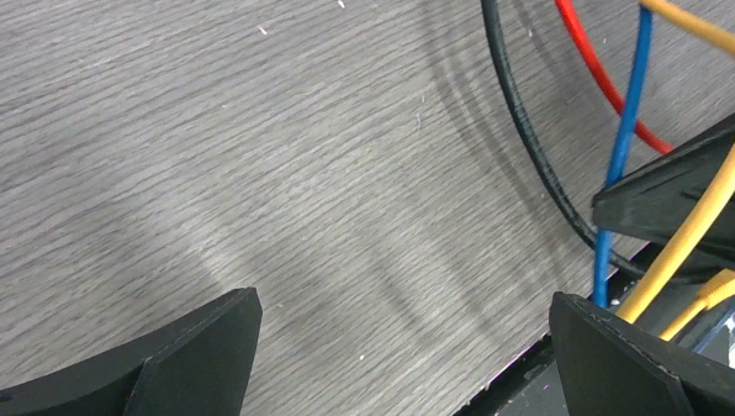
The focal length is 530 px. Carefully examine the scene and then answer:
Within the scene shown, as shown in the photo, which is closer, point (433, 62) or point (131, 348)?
point (131, 348)

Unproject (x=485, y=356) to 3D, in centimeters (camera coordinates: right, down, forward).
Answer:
(5.3, 6.7, 23.3)

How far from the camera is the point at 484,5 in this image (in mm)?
237

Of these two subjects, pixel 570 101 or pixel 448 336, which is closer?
pixel 448 336

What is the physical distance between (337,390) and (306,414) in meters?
0.01

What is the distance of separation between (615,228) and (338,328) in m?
0.12

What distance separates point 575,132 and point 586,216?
42mm

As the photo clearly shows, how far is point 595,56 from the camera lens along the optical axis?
0.837ft

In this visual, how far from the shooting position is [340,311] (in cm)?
20.9

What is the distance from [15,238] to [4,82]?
0.158 ft

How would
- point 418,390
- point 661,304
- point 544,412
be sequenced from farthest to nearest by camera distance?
point 661,304
point 544,412
point 418,390

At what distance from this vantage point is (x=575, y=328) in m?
0.12

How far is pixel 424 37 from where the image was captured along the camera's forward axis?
232 millimetres

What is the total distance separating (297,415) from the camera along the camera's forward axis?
200 millimetres

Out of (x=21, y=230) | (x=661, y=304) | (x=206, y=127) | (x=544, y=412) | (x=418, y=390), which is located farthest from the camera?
(x=661, y=304)

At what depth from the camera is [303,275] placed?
0.20 m

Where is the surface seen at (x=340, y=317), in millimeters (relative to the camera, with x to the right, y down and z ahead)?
(-10, 43, 209)

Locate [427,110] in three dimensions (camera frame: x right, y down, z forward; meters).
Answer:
(0.026, -0.042, 0.230)

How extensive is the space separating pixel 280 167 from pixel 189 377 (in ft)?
0.36

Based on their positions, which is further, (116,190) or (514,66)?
(514,66)

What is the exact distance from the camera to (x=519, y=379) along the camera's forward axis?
0.24 metres

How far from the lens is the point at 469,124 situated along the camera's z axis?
0.24 meters
